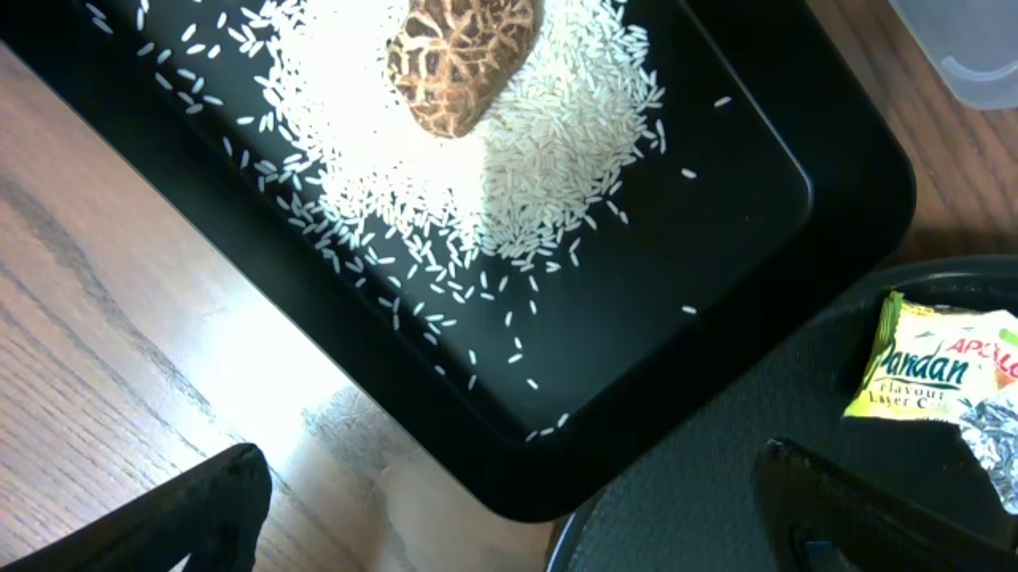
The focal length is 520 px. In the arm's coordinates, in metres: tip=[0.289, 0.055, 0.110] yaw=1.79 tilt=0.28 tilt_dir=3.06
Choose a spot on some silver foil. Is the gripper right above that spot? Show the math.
Silver foil: at (988, 423)
Spot straight below the gripper: (485, 315)
Offset right in the picture: about 0.224 m
Offset up in the picture: about -0.049 m
Picture right, in the arm's axes = (cos(yaw), sin(yaw)) = (cos(1.79), sin(1.79)) = (-0.217, 0.976)
Picture up, in the arm's axes = (-sin(yaw), cos(yaw)) = (-0.976, -0.217)
Move = offset right * picture right + offset up * picture up = 0.224 * (-0.217, 0.976) + (-0.049) * (-0.976, -0.217) = (-0.001, 0.229) m
New position = tip + move = (0.289, 0.055) + (-0.001, 0.229) = (0.288, 0.284) m
Length of the move = sqrt((-0.001)^2 + 0.229^2) = 0.229 m
Lined up (within 0.02 m)? 0.229 >= 0.02, so no
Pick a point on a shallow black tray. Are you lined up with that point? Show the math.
Shallow black tray: at (751, 240)
Spot straight below the gripper: (485, 315)
Offset right in the picture: about 0.109 m
Offset up in the picture: about 0.031 m
Picture right, in the arm's axes = (cos(yaw), sin(yaw)) = (cos(1.79), sin(1.79)) = (-0.217, 0.976)
Picture up, in the arm's axes = (-sin(yaw), cos(yaw)) = (-0.976, -0.217)
Move = offset right * picture right + offset up * picture up = 0.109 * (-0.217, 0.976) + 0.031 * (-0.976, -0.217) = (-0.054, 0.100) m
New position = tip + move = (0.289, 0.055) + (-0.054, 0.100) = (0.235, 0.155) m
Length of the move = sqrt((-0.054)^2 + 0.100^2) = 0.114 m
Lined up (within 0.02 m)? 0.114 >= 0.02, so no
